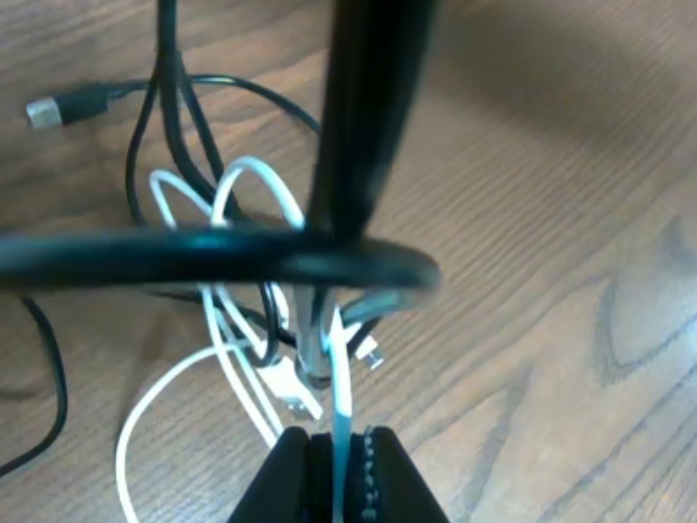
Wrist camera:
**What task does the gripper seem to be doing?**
It seems to be picking up or sorting out tangled cables.

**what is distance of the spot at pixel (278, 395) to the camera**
252 mm

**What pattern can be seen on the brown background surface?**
Wood grain

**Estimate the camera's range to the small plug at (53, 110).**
251 mm

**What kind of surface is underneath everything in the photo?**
It is a brown wooden surface, or one that looks like wood.

